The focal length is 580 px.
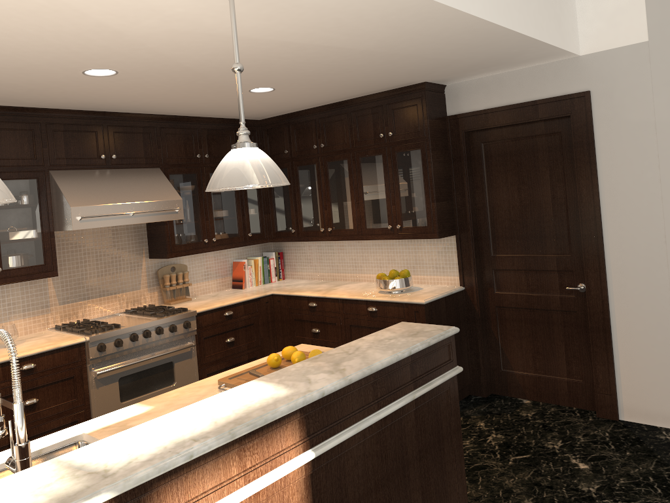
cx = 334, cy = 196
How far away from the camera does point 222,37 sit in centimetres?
290

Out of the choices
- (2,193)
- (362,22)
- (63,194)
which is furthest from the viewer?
(63,194)

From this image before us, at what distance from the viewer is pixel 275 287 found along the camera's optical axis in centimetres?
569

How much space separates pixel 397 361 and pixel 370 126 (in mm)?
2958

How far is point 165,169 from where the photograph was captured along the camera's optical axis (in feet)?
16.5

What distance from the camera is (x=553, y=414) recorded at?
4278mm

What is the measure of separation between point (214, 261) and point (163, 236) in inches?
32.5

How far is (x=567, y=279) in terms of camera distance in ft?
14.3

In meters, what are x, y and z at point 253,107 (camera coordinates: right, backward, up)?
(-0.72, -5.10, 0.79)

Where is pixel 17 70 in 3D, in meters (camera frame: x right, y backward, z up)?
(-1.74, -3.17, 0.69)

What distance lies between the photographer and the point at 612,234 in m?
4.04

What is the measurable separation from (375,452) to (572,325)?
8.80 feet

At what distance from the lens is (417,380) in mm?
2456

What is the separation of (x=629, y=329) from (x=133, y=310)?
12.7ft

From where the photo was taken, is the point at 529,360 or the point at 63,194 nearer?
the point at 63,194

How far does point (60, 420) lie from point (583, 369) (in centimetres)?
375

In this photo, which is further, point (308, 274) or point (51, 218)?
point (308, 274)

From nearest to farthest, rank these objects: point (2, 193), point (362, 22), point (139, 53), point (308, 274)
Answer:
1. point (2, 193)
2. point (362, 22)
3. point (139, 53)
4. point (308, 274)

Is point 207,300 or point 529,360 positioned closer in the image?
point 529,360

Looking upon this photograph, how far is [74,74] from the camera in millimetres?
3384

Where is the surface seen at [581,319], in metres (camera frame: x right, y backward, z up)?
(1.83, -4.29, -0.91)

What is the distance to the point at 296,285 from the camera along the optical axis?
5706 mm

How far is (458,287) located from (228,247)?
218cm
